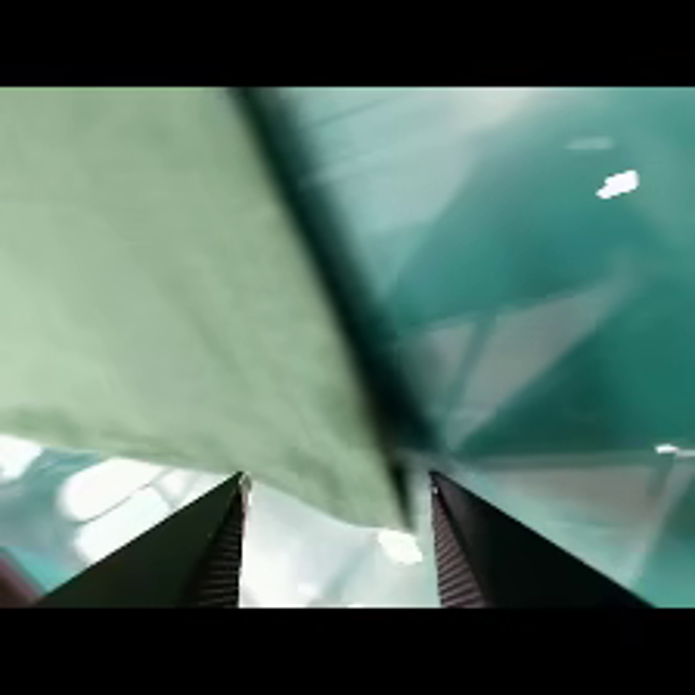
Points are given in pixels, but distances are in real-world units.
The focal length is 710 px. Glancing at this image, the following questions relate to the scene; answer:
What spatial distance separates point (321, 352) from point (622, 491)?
0.260ft

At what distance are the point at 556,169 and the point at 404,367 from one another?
6.1 centimetres

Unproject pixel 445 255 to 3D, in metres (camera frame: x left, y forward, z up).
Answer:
(-0.030, 0.151, 0.028)

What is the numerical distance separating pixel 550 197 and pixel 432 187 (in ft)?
0.075

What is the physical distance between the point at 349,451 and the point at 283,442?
2.3cm

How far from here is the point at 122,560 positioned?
117mm

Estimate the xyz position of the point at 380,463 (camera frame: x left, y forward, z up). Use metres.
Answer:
(-0.022, 0.199, -0.022)

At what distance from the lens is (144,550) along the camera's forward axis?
121mm

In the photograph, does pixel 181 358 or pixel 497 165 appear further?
pixel 181 358

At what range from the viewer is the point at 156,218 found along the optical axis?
18.3cm

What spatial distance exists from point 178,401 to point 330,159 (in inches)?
4.14

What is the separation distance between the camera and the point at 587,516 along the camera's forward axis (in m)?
0.175

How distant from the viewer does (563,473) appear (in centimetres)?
17.0

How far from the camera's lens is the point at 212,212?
17.3 centimetres

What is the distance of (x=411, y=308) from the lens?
0.535 ft

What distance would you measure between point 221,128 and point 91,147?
0.135 ft

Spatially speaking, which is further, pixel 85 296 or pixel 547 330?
pixel 85 296

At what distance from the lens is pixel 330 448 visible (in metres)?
0.205

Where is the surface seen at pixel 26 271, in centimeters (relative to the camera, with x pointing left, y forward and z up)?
(8.8, 22.6, 3.7)

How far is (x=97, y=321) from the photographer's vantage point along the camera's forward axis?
0.224 meters
